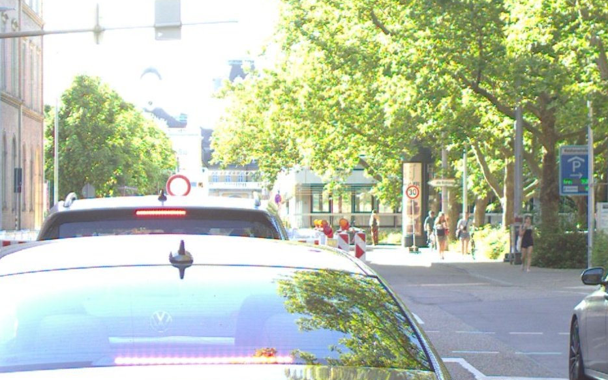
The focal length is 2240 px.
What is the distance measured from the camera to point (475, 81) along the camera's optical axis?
237 ft

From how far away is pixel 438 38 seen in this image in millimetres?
68016

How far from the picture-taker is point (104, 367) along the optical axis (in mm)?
6125

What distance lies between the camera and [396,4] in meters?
72.9

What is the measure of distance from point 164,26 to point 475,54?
23.7 meters

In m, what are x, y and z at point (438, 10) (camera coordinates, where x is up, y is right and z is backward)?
(5.31, 4.00, -66.79)

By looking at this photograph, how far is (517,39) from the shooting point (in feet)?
217

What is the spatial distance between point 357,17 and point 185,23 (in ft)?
79.3

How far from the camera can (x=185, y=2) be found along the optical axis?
158 feet

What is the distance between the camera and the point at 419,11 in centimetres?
6831

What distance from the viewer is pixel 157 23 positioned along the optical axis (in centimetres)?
4787

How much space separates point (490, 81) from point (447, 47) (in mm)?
2333

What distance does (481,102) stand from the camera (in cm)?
7041

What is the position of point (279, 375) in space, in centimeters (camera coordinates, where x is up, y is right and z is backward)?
(-51, -7, -621)

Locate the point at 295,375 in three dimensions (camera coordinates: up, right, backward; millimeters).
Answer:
(-511, -22, -6187)
